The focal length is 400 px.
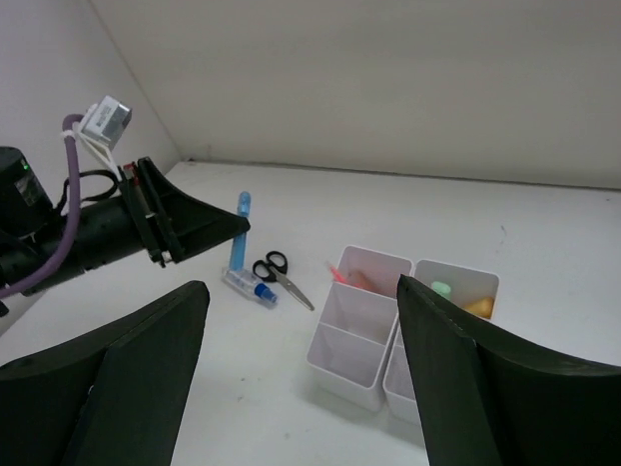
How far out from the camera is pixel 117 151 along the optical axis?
973 millimetres

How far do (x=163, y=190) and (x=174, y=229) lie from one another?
3.7 centimetres

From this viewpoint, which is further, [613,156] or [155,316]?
[613,156]

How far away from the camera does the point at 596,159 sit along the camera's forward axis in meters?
0.64

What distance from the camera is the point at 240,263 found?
41.8cm

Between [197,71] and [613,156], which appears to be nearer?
[613,156]

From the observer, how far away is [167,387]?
0.11 metres

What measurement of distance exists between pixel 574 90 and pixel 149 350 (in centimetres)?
70.1

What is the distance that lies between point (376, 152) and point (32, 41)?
2.378 feet

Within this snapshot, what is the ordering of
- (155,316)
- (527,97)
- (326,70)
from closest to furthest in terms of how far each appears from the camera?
(155,316), (527,97), (326,70)

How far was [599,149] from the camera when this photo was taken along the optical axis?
63.0 centimetres

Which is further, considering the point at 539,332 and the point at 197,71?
the point at 197,71

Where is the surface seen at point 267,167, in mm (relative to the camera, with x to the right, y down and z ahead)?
(-105, -159, 963)

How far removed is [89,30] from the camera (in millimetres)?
882

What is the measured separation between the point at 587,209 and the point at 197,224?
0.62m

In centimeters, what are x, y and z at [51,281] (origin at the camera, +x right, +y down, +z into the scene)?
(-22.1, 4.1, 33.5)

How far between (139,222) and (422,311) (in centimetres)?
29.8

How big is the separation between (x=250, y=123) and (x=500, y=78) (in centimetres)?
54.4

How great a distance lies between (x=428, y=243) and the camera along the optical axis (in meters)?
0.67

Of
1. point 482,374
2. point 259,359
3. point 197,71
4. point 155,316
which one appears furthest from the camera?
point 197,71

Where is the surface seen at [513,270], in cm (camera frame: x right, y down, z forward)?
(30.6, 5.6, 58.6)

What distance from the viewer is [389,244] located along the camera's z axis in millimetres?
686

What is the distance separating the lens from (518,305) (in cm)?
54.4
